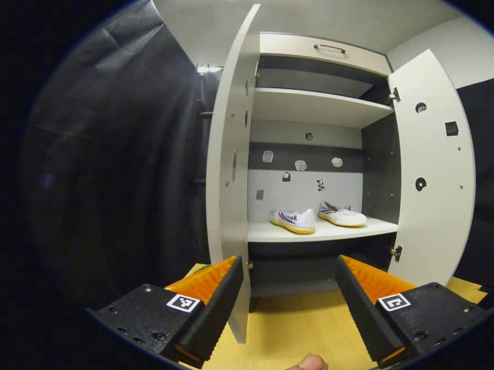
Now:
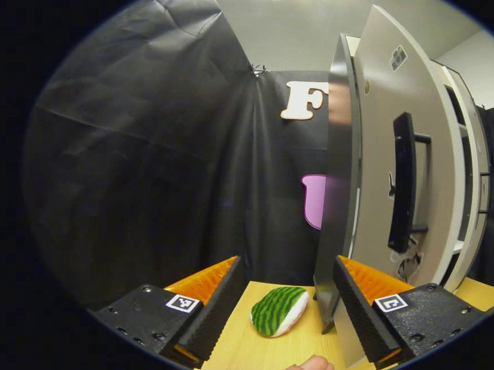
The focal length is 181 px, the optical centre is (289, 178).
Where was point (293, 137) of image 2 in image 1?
hidden
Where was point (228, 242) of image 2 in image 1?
[174, 228]
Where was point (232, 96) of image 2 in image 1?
[171, 96]
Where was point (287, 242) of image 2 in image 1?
hidden
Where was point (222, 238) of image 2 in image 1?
[167, 225]
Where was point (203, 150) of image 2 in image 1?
[142, 146]
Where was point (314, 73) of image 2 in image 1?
hidden
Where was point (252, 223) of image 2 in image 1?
[195, 212]
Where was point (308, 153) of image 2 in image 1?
hidden
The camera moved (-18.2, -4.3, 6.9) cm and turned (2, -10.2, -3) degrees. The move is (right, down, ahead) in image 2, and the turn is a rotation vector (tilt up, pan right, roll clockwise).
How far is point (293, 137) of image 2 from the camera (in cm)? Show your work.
Same point in image 1: hidden, so can't triangulate
Depth by eye ≈ 95.9 cm
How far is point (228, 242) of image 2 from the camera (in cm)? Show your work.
Same point in image 1: (174, 228)
Lens distortion: too large to triangulate
Depth by eye ≈ 80.4 cm
